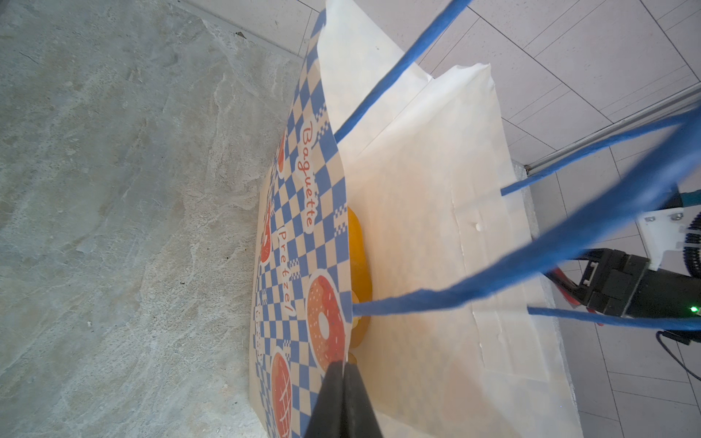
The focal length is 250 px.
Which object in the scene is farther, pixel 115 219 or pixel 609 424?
pixel 609 424

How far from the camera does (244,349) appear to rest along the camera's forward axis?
312mm

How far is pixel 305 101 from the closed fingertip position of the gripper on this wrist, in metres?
0.12

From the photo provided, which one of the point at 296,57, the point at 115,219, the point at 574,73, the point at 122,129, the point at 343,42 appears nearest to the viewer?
the point at 343,42

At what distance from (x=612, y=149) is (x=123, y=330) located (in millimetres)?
1140

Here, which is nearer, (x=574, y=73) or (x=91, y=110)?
(x=91, y=110)

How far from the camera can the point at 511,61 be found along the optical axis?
0.52m

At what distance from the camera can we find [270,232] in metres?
0.19

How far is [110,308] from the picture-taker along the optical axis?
267 mm

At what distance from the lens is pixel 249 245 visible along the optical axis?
0.35 m

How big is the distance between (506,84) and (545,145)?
268mm

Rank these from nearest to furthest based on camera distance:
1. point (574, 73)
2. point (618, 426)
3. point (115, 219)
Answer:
point (115, 219), point (574, 73), point (618, 426)

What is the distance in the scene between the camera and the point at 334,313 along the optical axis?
100mm

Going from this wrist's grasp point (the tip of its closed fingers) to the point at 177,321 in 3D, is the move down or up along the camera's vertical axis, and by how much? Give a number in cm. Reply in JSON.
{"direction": "down", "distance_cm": 5.3}

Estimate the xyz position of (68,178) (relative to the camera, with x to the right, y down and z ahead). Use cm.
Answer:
(-31.2, -5.3, 27.9)

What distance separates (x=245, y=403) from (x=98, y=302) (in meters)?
0.20

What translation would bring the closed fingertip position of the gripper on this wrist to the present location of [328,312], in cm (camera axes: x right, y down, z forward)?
(-0.5, -1.7, 1.1)

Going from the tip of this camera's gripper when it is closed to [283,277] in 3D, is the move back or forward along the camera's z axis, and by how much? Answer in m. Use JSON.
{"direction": "forward", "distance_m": 0.065}

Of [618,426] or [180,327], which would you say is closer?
[180,327]

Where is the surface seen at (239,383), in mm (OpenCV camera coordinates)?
(-125, 179, 300)

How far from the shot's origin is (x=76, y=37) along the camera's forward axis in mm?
320

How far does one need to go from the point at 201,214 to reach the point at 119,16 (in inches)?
11.74

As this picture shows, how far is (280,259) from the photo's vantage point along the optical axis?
16.5 centimetres

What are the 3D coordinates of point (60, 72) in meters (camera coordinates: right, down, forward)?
(-0.347, -0.180, 0.301)

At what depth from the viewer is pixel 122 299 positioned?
0.894 ft

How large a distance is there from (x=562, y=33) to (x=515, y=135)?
264 mm

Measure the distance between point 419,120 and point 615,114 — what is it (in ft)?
2.43
